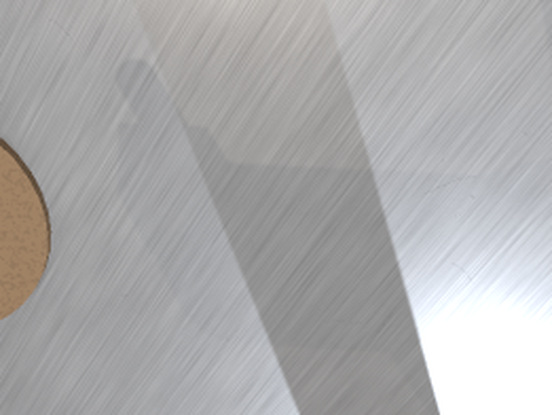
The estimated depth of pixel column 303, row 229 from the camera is 285 millimetres.
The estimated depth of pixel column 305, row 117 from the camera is 268 millimetres.
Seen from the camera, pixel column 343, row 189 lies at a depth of 278 millimetres.
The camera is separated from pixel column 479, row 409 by 313 millimetres.
